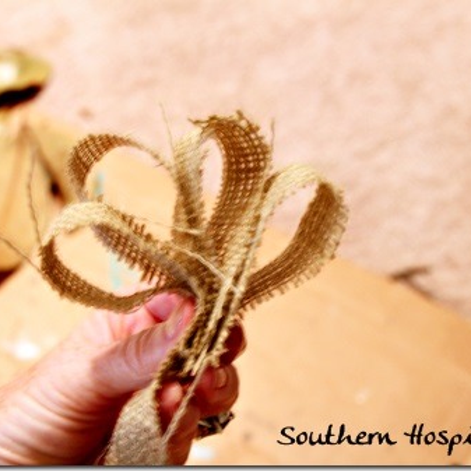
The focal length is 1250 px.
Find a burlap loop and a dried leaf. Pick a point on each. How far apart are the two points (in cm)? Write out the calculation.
Burlap loop: pixel (197, 256), depth ≈ 55.5 cm
Dried leaf: pixel (7, 207), depth ≈ 97.6 cm
Offset in the image plane ≈ 15.7 cm
Depth offset = 97.6 − 55.5 = 42.1 cm
Total distance = √(offset in the image plane² + depth offset²) = √(15.7² + 42.1²) = 44.9 cm
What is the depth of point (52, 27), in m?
1.201
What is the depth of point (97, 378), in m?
0.604
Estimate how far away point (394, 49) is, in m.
1.179
